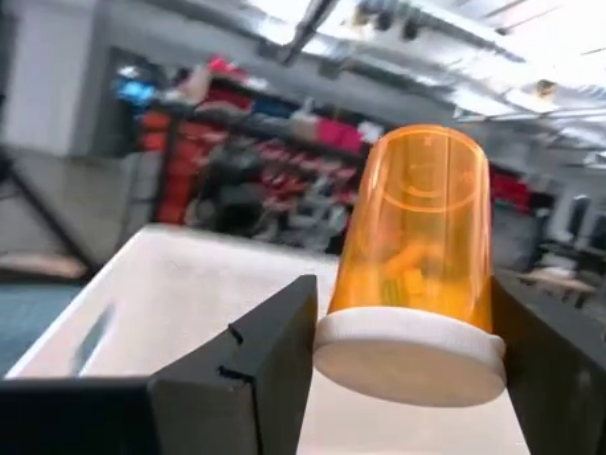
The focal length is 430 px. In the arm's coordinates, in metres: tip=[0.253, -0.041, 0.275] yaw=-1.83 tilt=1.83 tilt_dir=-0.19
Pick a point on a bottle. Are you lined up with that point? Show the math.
Bottle: at (413, 265)
Spot straight below the gripper: (400, 290)
Offset right in the picture ≈ -0.002 m
Offset up in the picture ≈ -0.017 m (as if seen from straight overhead; perspective puts the point's pixel above the landing spot)
Picture right, in the arm's axes = (cos(yaw), sin(yaw)) = (cos(-1.83), sin(-1.83)) = (-0.256, -0.967)
Picture up, in the arm's axes = (-sin(yaw), cos(yaw)) = (0.967, -0.256)
Move = offset right × picture right + offset up × picture up = -0.002 × (-0.256, -0.967) + (-0.017) × (0.967, -0.256) = (-0.016, 0.006) m
Goal = tip + move = (0.253, -0.041) + (-0.016, 0.006) = (0.237, -0.035) m
Length of the move = √((-0.016)² + 0.006²) = 0.017 m
Lined up (within 0.02 m)? 0.017 < 0.02, so yes
